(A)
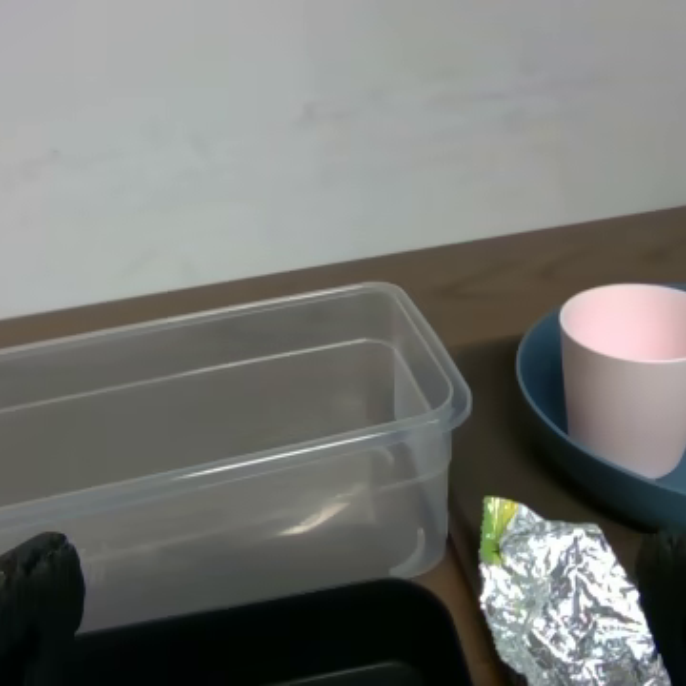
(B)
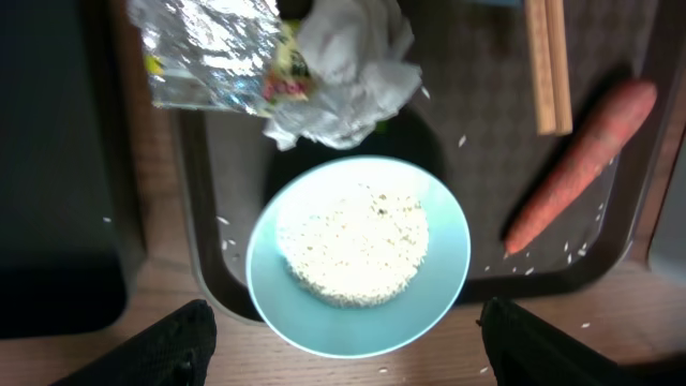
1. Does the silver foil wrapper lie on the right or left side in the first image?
right
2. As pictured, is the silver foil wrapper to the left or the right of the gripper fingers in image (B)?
left
